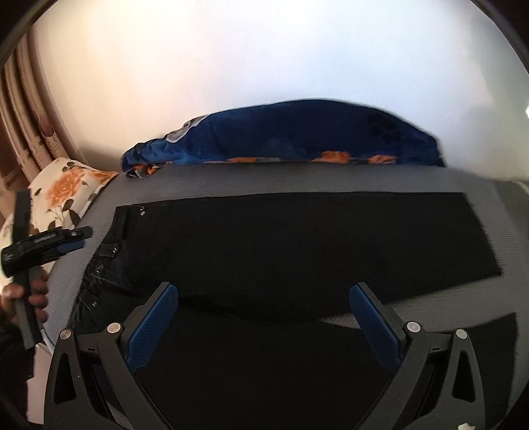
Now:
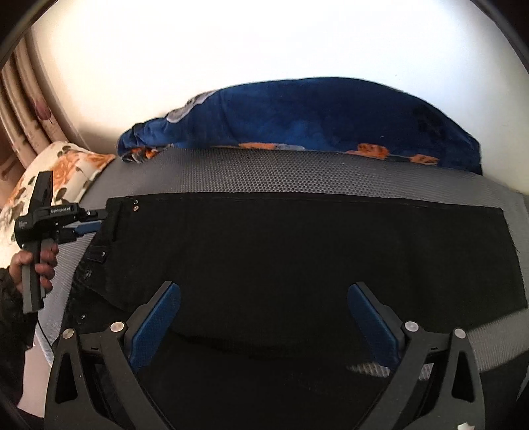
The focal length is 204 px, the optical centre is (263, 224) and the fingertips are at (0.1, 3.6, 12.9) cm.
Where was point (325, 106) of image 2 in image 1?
[294, 124]
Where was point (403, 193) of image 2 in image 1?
[362, 187]
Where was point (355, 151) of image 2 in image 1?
[320, 158]
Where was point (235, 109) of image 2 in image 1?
[223, 131]
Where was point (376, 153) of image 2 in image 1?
[338, 159]
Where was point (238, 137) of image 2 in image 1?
[226, 153]
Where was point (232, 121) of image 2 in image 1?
[221, 141]
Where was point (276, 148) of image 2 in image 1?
[257, 161]
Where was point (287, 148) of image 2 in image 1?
[266, 160]
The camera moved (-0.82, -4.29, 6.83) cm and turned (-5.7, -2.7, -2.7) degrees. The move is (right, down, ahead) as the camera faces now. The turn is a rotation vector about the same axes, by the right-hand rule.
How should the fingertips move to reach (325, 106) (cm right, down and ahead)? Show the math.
In image 1: (294, 124)
Lens distortion: too large to triangulate
Estimated depth ≈ 24.4 cm
Right of the camera ≈ 8.7 cm
Down from the camera ≈ -16.7 cm
Offset = (right, down, depth) - fingertips = (8.7, -16.7, 24.4) - (0.1, 3.6, 12.9) = (8.6, -20.3, 11.5) cm
Between the fingers? no
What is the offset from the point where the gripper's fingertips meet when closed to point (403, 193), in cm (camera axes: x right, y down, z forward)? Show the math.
In image 1: (362, 187)
Lens distortion: too large to triangulate
Estimated depth ≈ 24.0 cm
Right of the camera ≈ 20.0 cm
Down from the camera ≈ -4.5 cm
Offset = (right, down, depth) - fingertips = (20.0, -4.5, 24.0) - (0.1, 3.6, 12.9) = (19.9, -8.1, 11.1) cm
Between the fingers? no
